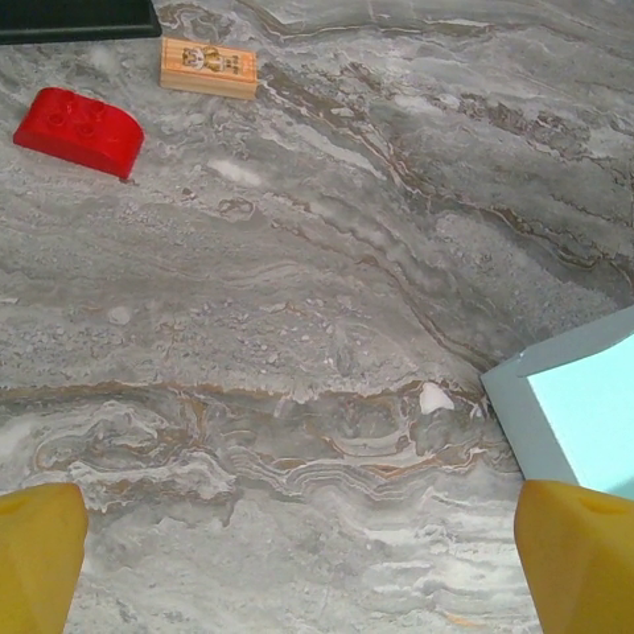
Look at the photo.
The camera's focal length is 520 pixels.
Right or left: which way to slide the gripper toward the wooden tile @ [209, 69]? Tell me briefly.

Left, I think.

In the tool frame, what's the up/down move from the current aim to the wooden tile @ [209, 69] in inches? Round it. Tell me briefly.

Roughly 3 inches up.

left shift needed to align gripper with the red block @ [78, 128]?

yes

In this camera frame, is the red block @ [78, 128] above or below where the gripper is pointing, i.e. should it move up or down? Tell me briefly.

That's a move up.

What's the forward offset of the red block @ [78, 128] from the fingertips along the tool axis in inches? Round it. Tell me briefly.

Still 9 inches.

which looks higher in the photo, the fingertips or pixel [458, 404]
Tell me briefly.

Pixel [458, 404] is higher in the photo.

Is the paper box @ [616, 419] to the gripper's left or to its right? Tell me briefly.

Right, I think.

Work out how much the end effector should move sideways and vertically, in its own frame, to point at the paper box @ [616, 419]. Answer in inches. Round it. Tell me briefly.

You'd move 8 inches right and 5 inches down.

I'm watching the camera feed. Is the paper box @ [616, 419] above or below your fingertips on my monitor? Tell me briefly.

The paper box @ [616, 419] appears above the fingertips in the photo.

